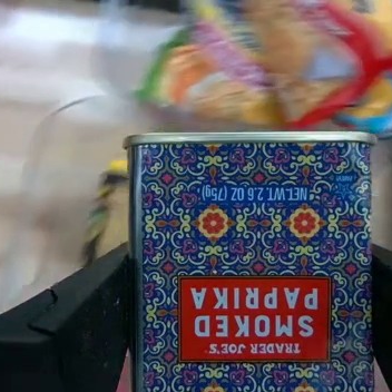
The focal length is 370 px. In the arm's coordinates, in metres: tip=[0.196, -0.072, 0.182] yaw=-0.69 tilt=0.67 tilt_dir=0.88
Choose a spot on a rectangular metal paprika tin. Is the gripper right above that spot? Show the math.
Rectangular metal paprika tin: at (249, 262)
Going straight down, the gripper lands at: (251, 261)
Error right in the image ≈ -0.002 m
Error up in the image ≈ -0.003 m
Image right, in the arm's axes = (cos(yaw), sin(yaw)) = (cos(-0.69), sin(-0.69)) = (0.771, -0.637)
Image up, in the arm's axes = (-sin(yaw), cos(yaw)) = (0.637, 0.771)
Move = error right * image right + error up * image up = -0.002 * (0.771, -0.637) + (-0.003) * (0.637, 0.771) = (-0.003, -0.001) m
Target = tip + move = (0.196, -0.072) + (-0.003, -0.001) = (0.193, -0.073) m
Length of the move = sqrt((-0.003)^2 + (-0.001)^2) = 0.003 m
Lined up (within 0.02 m)? 0.003 < 0.02, so yes
